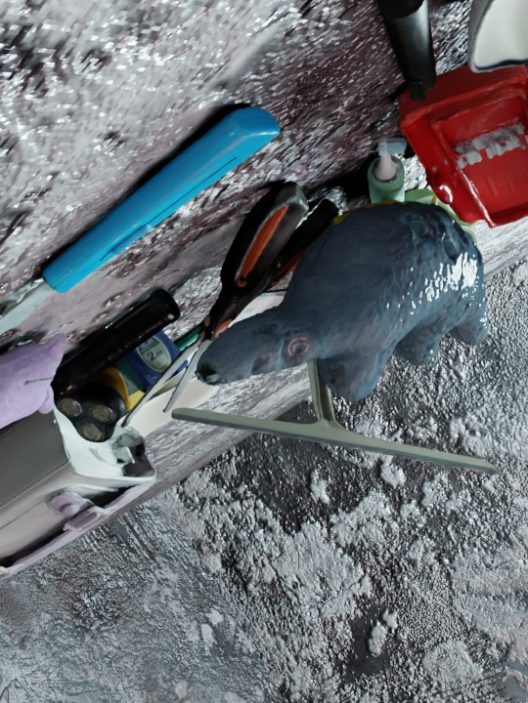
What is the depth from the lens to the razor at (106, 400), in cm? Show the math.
Edges: (123, 371), (76, 430)
Real size across the view ≈ 6.4 cm
Apparent size = sqrt((123 - 76)^2 + (430 - 371)^2) = 75 px
Focal length ≈ 900 px
Depth = focal length * real size / apparent size = 900 * 6.4 / 75 = 76.8 cm
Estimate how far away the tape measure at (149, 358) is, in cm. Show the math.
Edges: (129, 392), (180, 347)
Real size across the view ≈ 5.2 cm
Apparent size = sqrt((180 - 129)^2 + (392 - 347)^2) = 68 px
Depth = focal length * real size / apparent size = 900 * 5.2 / 68 = 68.8 cm
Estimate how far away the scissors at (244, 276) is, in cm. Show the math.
Edges: (304, 194), (174, 351)
Real size across the view ≈ 14.5 cm
Apparent size = sqrt((304 - 174)^2 + (351 - 194)^2) = 204 px
Depth = focal length * real size / apparent size = 900 * 14.5 / 204 = 64.0 cm
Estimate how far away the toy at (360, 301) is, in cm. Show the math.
Edges: (197, 376), (473, 242)
Real size across the view ≈ 22.7 cm
Apparent size = sqrt((473 - 197)^2 + (376 - 242)^2) = 307 px
Depth = focal length * real size / apparent size = 900 * 22.7 / 307 = 66.5 cm
